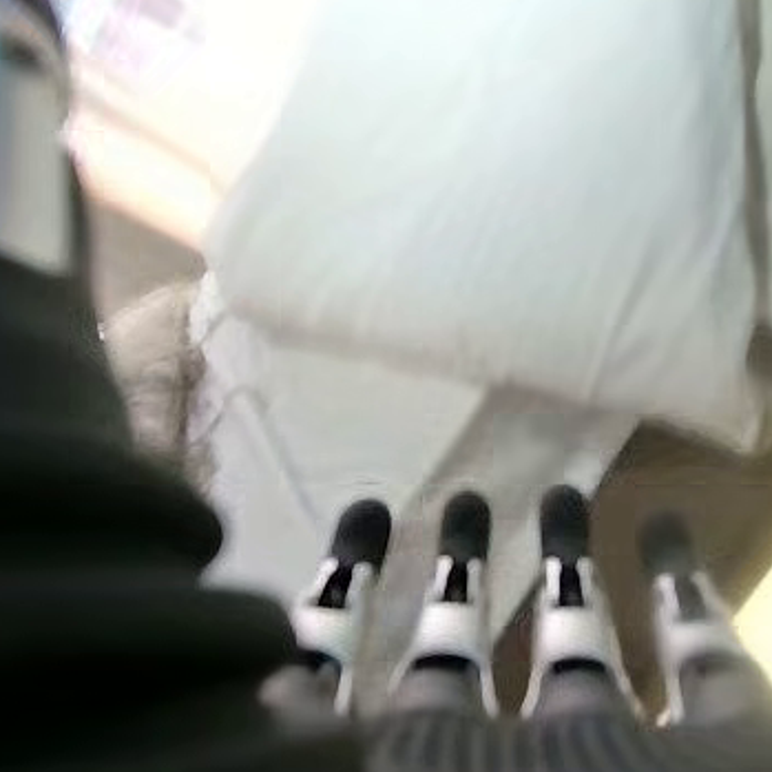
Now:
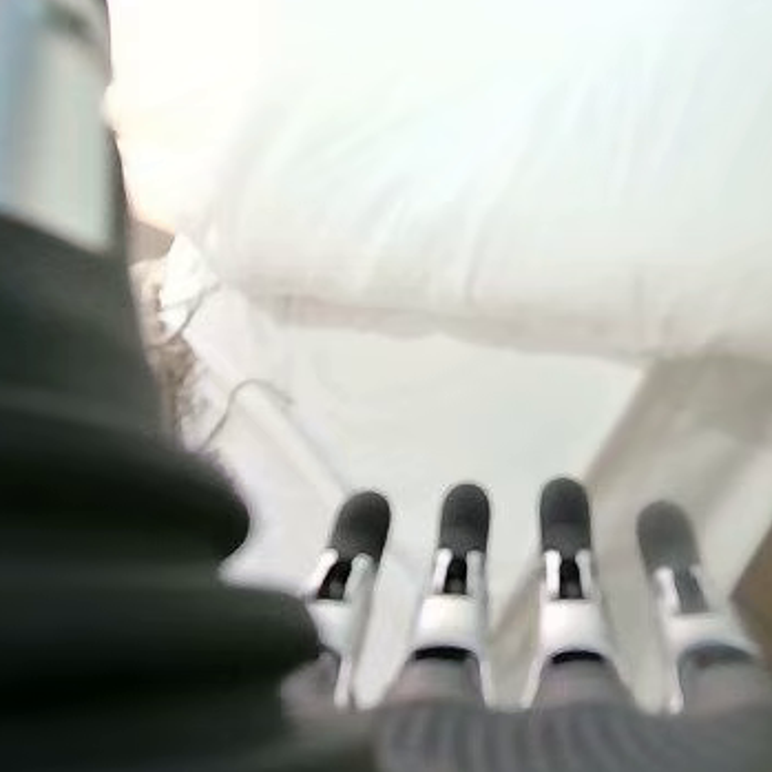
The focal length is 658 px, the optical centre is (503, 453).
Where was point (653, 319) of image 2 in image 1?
[477, 357]
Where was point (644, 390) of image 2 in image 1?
[482, 406]
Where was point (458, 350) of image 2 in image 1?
[379, 371]
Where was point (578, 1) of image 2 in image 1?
[461, 140]
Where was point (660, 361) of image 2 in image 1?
[489, 386]
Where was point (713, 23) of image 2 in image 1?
[524, 170]
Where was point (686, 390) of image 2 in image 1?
[511, 408]
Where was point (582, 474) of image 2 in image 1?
[436, 461]
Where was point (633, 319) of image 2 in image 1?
[466, 356]
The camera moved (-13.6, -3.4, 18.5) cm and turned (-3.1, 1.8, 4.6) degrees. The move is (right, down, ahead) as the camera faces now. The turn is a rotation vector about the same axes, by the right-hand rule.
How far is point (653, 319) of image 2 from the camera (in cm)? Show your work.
Match in image 1: (477, 357)
Lens distortion: small
With the camera's turn undone = (477, 357) rotated by (3.1, -1.8, -4.6) degrees = (447, 323)
Shift in x = 447 - 653 = -206 px
Pixels from centre = 447 - 503 = -56 px
Depth = (focal length * move right - pixels from centre * move ahead) / shift = (658 * (-13.6) - (-56) * 18.5) / (-206) = (-8948.8 - (-1036)) / (-206) = -7912.8 / (-206) = 38.4 cm
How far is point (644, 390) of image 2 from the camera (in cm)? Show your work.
Match in image 1: (482, 406)
Lens distortion: small
With the camera's turn undone = (482, 406) rotated by (3.1, -1.8, -4.6) degrees = (456, 373)
Shift in x = 456 - 644 = -188 px
Pixels from centre = 456 - 503 = -47 px
Depth = (focal length * move right - pixels from centre * move ahead) / shift = (658 * (-13.6) - (-47) * 18.5) / (-188) = (-8948.8 - (-869.5)) / (-188) = -8079.3 / (-188) = 43.0 cm
